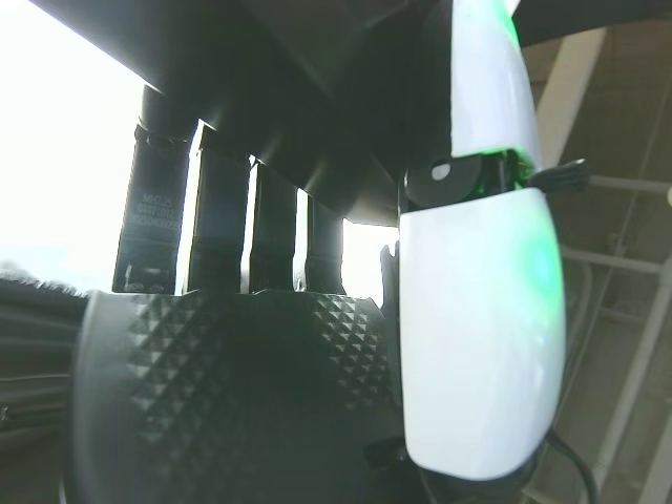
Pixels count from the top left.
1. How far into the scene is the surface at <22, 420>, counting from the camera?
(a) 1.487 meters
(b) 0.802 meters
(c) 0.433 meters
(c) 0.433 meters
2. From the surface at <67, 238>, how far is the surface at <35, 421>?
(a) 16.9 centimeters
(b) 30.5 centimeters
(b) 30.5 centimeters
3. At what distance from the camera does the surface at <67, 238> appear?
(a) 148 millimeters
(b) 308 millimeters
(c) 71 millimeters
(b) 308 millimeters
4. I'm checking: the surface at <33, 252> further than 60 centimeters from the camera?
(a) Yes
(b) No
(b) No
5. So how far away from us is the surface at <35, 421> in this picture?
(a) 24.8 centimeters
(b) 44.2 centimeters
(b) 44.2 centimeters
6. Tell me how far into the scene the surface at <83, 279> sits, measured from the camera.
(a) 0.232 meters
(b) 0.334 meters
(b) 0.334 meters
